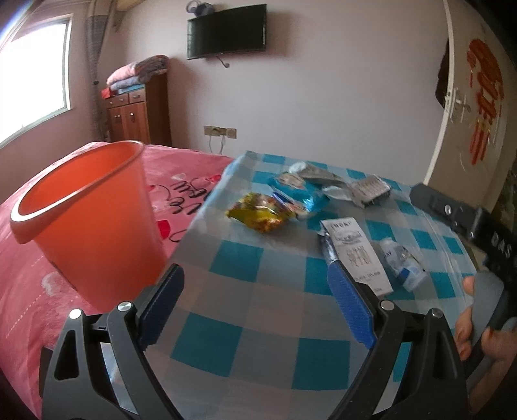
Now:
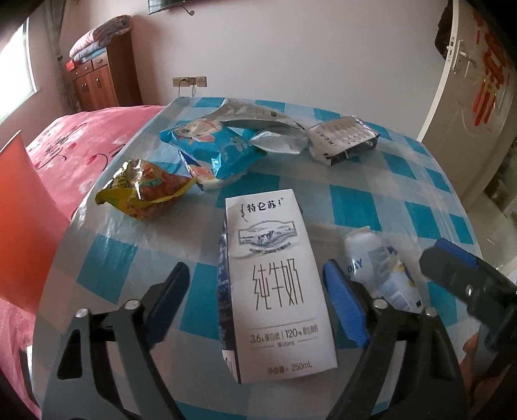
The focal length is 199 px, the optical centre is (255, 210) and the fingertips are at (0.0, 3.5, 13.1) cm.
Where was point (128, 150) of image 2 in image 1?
[227, 186]
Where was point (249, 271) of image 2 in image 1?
[345, 251]
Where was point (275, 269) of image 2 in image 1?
[355, 250]
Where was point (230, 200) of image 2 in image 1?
[324, 221]
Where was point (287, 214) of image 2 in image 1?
[354, 228]
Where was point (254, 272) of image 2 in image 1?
[347, 251]
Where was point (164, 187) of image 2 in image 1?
[281, 212]
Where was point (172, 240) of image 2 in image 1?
[286, 245]
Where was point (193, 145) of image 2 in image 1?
[293, 190]
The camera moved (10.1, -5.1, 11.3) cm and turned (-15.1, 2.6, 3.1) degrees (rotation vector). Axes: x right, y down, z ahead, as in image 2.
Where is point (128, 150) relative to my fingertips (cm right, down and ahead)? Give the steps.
Same point in image 1: (227, 186)
Lens distortion: too large to triangulate
Depth ≈ 22.1 cm
Right of the camera ≈ -17.4 cm
Down from the camera ≈ -8.2 cm
From the fingertips = (right, down, depth) − fingertips = (-17.4, -8.2, 22.1) − (0.0, 3.5, 13.1) = (-17.4, -11.7, 9.0) cm
Would the fingertips close on that exact spot? no
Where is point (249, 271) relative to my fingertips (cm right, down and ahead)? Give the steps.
Same point in image 1: (345, 251)
Lens distortion: too large to triangulate
Depth ≈ 11.2 cm
Right of the camera = (x − centre x) × depth ÷ focal length = (249 − 255) × 11.2 ÷ 199 = -0.3 cm
Down from the camera = (y − centre y) × depth ÷ focal length = (271 − 210) × 11.2 ÷ 199 = 3.4 cm
From the fingertips = (right, down, depth) − fingertips = (-0.3, 3.4, 11.2) − (0.0, 3.5, 13.1) = (-0.3, -0.1, -1.9) cm
Would the fingertips close on that exact spot? yes
